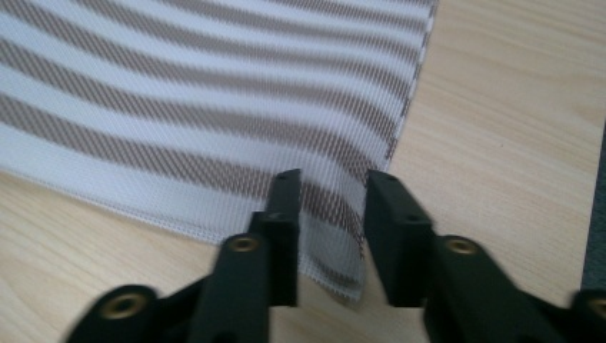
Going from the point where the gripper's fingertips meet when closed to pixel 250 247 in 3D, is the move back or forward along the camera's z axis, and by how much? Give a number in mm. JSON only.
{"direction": "back", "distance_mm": 45}

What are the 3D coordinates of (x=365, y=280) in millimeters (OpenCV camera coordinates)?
(20, 34, 97)

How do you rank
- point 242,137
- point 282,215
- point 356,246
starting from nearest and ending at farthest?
point 282,215 → point 356,246 → point 242,137

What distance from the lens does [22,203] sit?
4.76 inches

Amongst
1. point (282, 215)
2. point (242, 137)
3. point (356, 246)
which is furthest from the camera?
point (242, 137)

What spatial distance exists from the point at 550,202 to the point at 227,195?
132mm

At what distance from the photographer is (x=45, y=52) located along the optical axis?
5.52 inches

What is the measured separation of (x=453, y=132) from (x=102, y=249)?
15.3 cm

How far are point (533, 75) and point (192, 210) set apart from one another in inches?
6.80

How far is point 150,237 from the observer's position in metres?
0.12

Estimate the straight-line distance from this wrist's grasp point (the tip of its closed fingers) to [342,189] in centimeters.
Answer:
0.8

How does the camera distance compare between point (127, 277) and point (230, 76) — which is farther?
point (230, 76)

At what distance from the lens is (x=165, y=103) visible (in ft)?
0.42

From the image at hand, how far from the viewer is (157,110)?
12.7cm

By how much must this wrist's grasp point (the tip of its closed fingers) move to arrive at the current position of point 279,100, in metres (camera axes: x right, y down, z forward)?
(-0.019, -0.036, 0.019)

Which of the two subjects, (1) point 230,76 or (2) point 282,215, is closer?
(2) point 282,215

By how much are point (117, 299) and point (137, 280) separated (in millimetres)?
65

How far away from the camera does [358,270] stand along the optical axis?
0.310 feet

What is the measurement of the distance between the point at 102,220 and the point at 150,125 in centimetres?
4.1

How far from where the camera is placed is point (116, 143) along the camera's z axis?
0.380 ft

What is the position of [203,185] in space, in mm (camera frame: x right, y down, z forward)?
(-35, 5, 109)

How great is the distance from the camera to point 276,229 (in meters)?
0.07

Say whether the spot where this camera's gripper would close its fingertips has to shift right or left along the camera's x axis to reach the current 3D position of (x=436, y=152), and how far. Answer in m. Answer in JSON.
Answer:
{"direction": "right", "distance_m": 0.050}

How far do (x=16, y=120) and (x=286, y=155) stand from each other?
0.10 meters

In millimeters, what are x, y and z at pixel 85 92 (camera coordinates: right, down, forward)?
(-92, -33, 130)

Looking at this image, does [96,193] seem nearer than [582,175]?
Yes

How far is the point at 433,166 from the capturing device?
135mm
